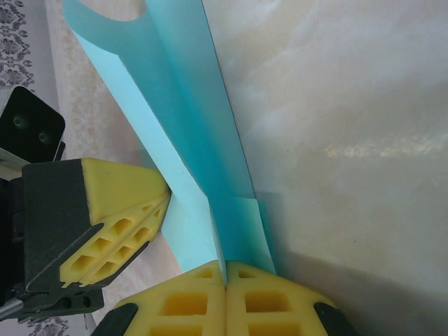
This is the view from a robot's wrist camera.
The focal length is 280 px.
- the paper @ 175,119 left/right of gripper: left
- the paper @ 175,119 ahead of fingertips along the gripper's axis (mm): 34
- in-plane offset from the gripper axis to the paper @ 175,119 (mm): left: 19, then up: 45
